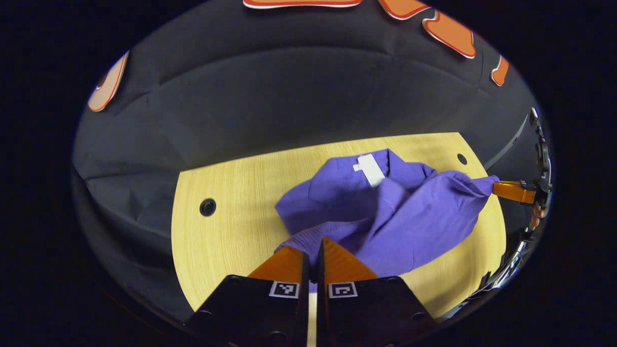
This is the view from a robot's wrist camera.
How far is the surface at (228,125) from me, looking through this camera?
I'd say 28.1 cm.
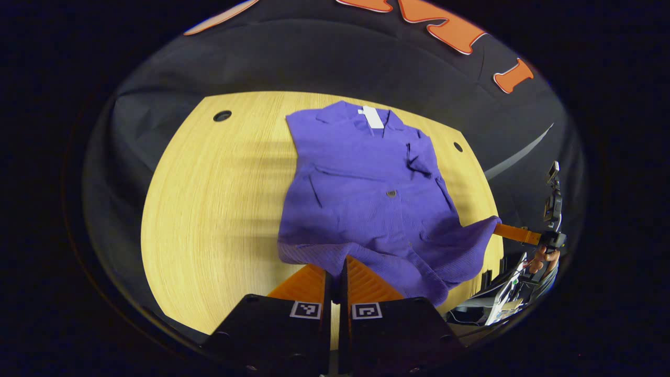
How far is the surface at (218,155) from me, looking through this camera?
I'd say 30.3 cm.
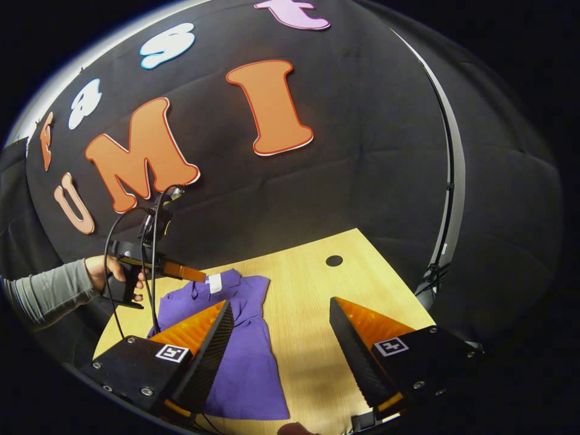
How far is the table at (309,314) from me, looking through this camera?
I'd say 41.2 cm.
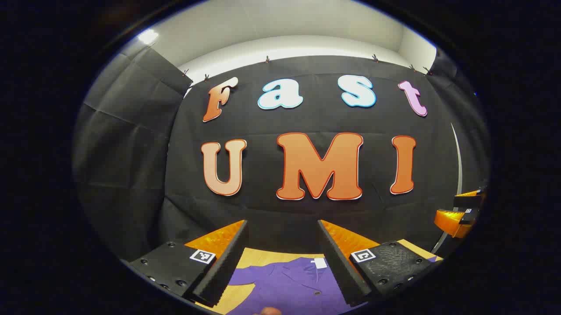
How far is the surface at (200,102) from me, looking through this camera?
I'd say 80.1 cm.
